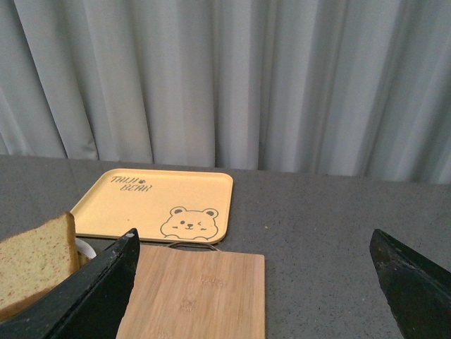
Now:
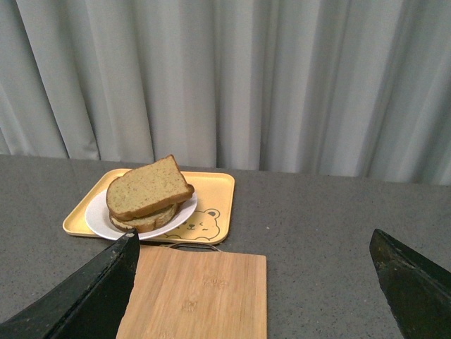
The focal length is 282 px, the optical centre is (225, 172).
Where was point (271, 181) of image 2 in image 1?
[270, 181]
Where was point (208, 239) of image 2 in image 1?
[207, 238]
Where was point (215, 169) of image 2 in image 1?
[213, 168]
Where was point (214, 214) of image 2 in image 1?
[212, 213]
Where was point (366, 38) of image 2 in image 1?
[363, 38]
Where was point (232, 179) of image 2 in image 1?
[231, 178]
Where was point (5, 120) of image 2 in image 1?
[3, 120]
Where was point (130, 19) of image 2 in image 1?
[128, 19]
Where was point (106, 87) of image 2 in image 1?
[104, 87]
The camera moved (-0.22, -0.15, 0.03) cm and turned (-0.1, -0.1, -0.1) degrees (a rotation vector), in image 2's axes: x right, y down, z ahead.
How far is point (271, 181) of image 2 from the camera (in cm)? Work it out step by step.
Same point in image 1: (270, 181)
Lens distortion: small
With the camera's turn undone = (270, 181) rotated by (0.1, 0.1, 0.1) degrees = (270, 181)
Disparity in x = 270 - 271 = -1 px, too small to triangulate
Estimated depth ~ 67.4 cm
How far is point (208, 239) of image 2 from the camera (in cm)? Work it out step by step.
Same point in image 1: (207, 238)
Lens distortion: small
With the camera's turn undone = (207, 238) rotated by (0.1, 0.1, 0.1) degrees = (207, 237)
Disparity in y = 237 - 239 = -2 px, too small to triangulate
Estimated depth ~ 49.5 cm
